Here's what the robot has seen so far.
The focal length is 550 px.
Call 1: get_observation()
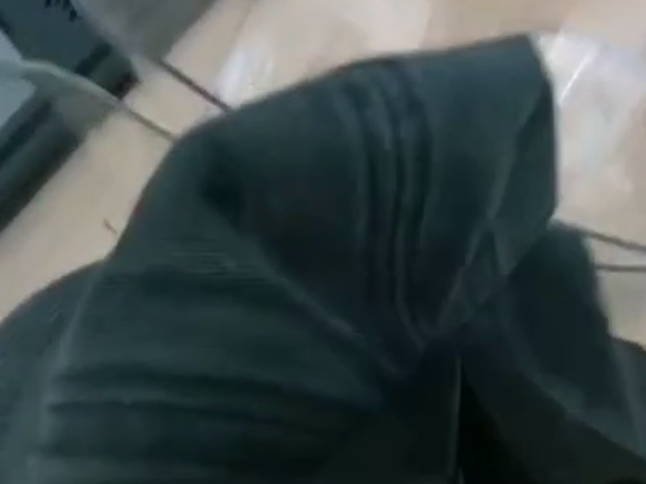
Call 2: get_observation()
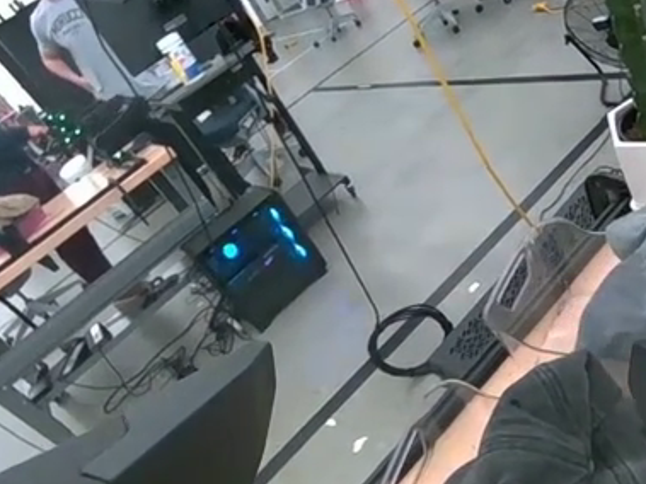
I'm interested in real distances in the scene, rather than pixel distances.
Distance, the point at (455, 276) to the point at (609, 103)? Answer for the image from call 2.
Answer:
1232mm
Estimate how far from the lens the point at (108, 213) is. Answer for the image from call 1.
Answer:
247mm
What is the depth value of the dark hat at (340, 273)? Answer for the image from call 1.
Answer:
134mm
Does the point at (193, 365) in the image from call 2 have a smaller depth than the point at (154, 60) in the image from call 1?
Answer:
no
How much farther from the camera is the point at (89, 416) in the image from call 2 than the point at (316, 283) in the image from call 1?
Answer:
2518mm
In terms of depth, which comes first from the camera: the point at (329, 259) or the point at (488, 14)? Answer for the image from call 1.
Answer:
the point at (329, 259)
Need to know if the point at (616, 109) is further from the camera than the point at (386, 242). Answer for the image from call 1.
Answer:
yes
